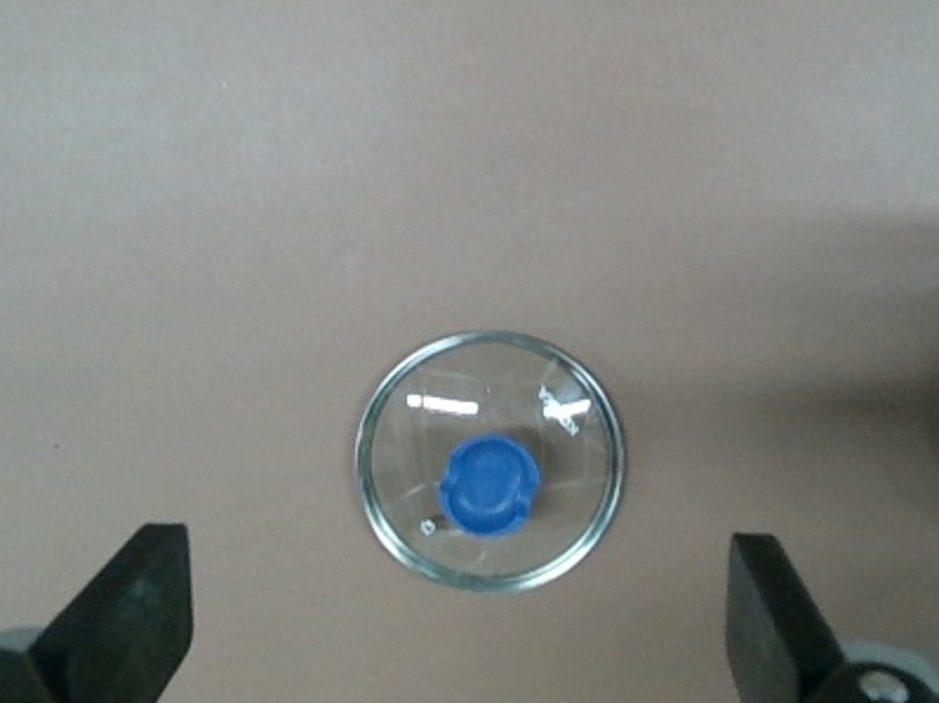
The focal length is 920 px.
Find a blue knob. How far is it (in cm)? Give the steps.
Location: (493, 478)
Opposite edges: (473, 534), (505, 438)
Size in the image = sqrt((505 - 473)^2 + (534 - 438)^2) = 101 px
Actual size: about 5.9 cm
Depth = focal length * actual size / size in the image = 920 * 5.9 / 101 = 53.7 cm
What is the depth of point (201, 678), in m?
0.59
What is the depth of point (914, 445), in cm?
59.3
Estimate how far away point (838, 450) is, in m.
0.59
